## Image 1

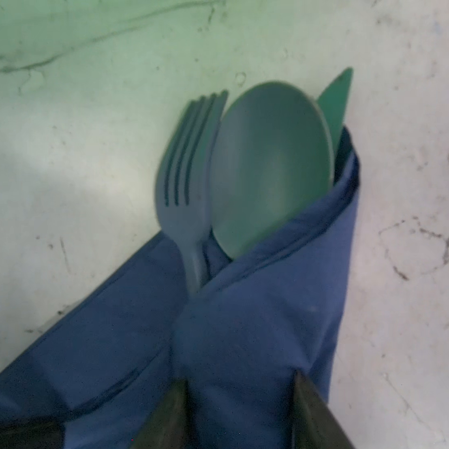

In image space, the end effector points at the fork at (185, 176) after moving up.
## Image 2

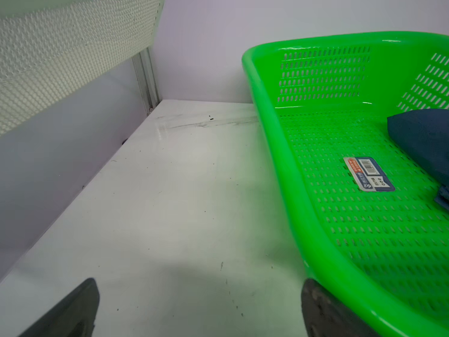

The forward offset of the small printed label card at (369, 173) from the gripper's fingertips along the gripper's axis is 5.9 in.
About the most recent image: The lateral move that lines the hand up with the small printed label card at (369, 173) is 7.9 in to the right.
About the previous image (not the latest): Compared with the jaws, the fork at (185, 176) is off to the left.
